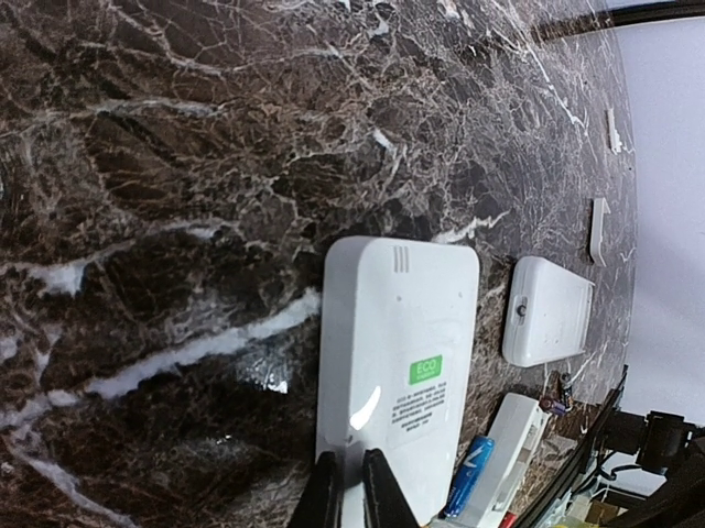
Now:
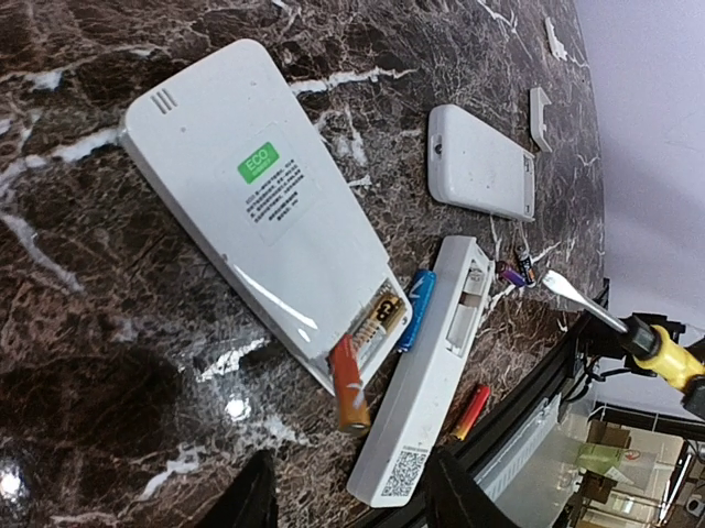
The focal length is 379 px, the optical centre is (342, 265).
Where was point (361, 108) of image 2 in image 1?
hidden
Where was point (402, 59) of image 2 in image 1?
[498, 201]
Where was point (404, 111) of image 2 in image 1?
[493, 267]
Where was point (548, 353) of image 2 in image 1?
[567, 459]
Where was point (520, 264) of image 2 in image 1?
[561, 391]
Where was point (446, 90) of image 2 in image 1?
[530, 228]
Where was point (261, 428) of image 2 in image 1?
out of view
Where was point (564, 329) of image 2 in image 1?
[585, 431]
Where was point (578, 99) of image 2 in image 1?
[626, 191]
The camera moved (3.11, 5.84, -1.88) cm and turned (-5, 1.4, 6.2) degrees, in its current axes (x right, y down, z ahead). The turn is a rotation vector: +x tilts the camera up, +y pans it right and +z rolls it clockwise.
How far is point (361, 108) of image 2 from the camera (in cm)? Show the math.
Same point in image 1: hidden, so can't triangulate
Depth ≈ 16.2 cm
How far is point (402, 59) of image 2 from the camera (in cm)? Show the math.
Same point in image 1: (498, 201)
Lens distortion: too large to triangulate
Depth ≈ 17.8 cm
